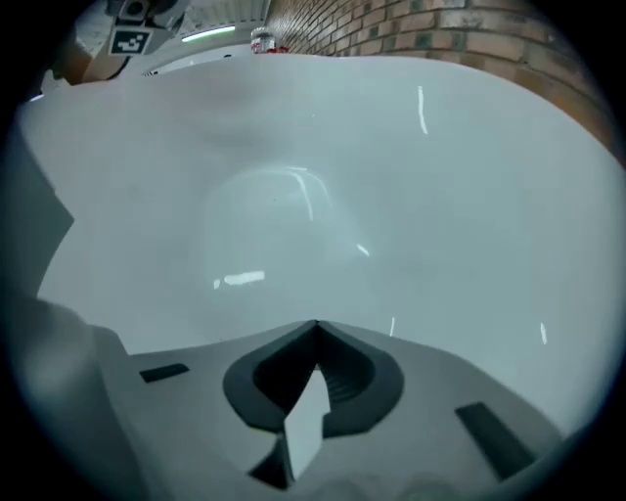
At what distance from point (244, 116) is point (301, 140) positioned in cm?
25.1

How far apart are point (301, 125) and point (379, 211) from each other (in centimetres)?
41.5

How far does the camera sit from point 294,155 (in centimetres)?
47.2

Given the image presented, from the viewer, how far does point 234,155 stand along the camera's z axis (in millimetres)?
459

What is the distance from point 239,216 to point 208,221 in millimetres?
108

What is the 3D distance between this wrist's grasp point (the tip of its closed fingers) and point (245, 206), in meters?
0.430

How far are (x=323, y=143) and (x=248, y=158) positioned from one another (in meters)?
0.273

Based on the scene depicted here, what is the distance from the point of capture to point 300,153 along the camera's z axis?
0.469 metres

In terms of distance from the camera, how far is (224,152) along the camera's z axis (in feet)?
1.480

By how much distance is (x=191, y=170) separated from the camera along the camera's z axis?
16.85 inches

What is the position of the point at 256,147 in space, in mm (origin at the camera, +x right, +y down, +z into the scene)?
(-211, -375, 467)

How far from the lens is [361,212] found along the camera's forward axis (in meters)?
0.434

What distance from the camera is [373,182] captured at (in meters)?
0.416

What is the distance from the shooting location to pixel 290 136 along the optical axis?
1.518ft

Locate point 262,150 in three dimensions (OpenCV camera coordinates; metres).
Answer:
(-0.188, -0.360, 0.470)

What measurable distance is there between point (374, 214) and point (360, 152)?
0.211m

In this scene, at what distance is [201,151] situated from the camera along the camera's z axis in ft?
1.392

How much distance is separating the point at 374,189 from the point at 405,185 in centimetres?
9.4

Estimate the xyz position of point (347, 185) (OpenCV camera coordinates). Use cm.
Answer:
(11.0, -20.0, 44.5)

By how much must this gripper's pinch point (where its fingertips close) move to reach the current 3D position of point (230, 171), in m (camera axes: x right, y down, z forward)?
(-0.293, -0.328, 0.350)
